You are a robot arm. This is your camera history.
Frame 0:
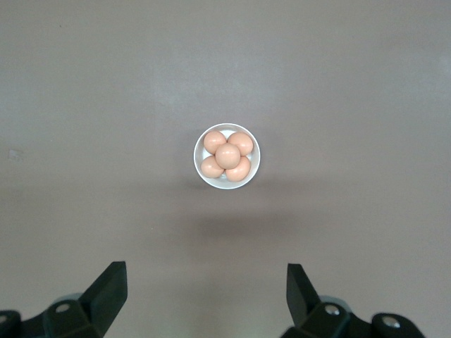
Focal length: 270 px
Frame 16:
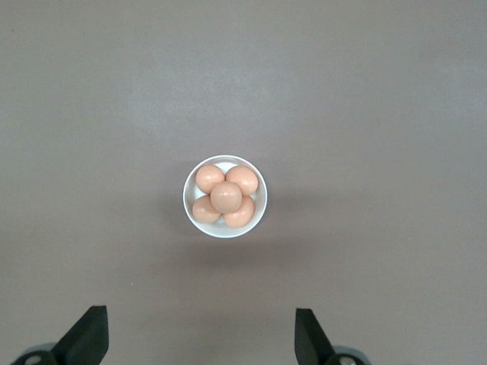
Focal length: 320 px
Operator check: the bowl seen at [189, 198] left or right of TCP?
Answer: Left
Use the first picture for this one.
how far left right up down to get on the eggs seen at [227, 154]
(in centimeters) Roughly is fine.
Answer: Right by 1 cm, then up by 5 cm
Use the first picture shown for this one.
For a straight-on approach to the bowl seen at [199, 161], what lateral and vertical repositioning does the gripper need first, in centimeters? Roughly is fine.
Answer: Left by 4 cm, then up by 4 cm
